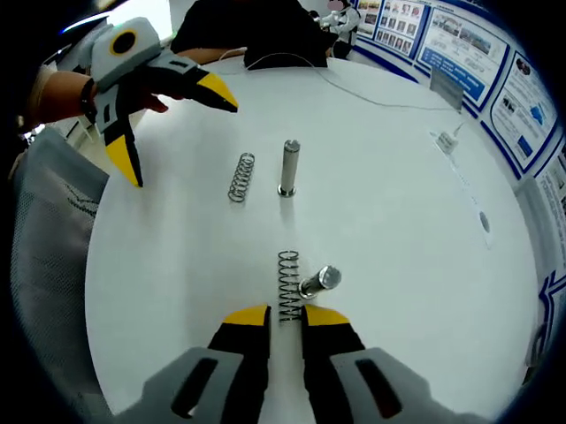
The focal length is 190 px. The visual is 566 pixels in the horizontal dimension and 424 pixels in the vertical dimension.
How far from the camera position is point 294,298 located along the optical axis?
0.131m

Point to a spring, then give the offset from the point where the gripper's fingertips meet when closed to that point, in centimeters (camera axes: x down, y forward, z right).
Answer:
[288,280], offset (-1.3, 1.2, -0.2)

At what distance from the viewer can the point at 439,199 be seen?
0.193m

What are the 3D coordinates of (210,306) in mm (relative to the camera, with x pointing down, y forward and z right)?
(68, 122, -58)

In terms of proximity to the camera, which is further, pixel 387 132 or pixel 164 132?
pixel 387 132

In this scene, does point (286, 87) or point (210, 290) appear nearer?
point (210, 290)

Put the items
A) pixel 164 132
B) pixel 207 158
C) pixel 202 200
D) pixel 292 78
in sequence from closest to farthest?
pixel 202 200 → pixel 207 158 → pixel 164 132 → pixel 292 78

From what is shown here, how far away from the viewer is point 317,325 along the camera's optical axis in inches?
2.83

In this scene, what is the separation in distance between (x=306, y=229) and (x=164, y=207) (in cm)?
14.2

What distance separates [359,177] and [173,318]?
226mm

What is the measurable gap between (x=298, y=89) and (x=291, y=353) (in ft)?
1.264

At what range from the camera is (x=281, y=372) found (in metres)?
0.102

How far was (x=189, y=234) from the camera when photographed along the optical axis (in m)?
0.148

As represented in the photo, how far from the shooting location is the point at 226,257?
14.2cm

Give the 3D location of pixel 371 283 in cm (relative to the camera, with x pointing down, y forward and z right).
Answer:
(5.6, 13.9, 7.2)

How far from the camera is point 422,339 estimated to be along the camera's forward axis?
4.41 inches

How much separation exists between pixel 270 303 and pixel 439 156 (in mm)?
363

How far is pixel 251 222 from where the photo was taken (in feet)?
0.519
